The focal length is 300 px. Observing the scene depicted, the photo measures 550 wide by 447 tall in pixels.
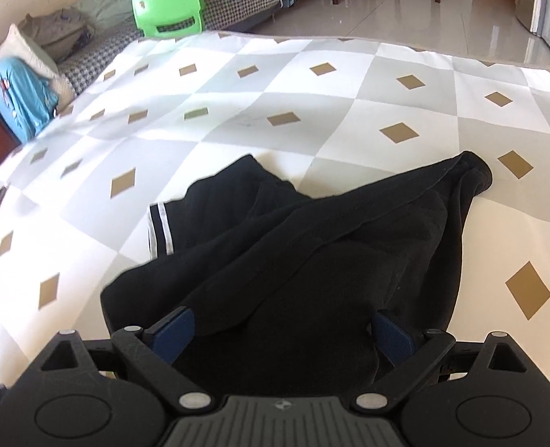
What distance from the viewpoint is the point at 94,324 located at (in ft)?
0.86

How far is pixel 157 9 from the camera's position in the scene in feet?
2.43

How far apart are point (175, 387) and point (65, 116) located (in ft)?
2.90

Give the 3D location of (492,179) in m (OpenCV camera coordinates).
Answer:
(0.235, -0.051, 0.262)

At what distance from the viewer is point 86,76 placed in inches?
28.47

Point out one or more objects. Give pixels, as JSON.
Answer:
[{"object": "garment", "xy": [320, 244]}]

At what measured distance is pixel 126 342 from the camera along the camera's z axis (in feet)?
0.26

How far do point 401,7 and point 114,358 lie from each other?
7.892 ft

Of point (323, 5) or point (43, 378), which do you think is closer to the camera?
point (43, 378)

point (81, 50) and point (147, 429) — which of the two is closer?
point (147, 429)

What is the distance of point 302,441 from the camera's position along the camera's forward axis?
0.141 feet

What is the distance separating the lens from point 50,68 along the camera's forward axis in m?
0.59

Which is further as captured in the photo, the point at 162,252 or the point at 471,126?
the point at 471,126

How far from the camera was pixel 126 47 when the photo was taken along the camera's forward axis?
79.5cm

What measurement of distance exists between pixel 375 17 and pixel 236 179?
1.82m

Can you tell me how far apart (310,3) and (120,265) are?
224.7 centimetres

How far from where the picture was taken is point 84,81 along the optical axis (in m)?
0.72

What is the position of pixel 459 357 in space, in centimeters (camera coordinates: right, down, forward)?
(5.8, 4.1, 7.4)
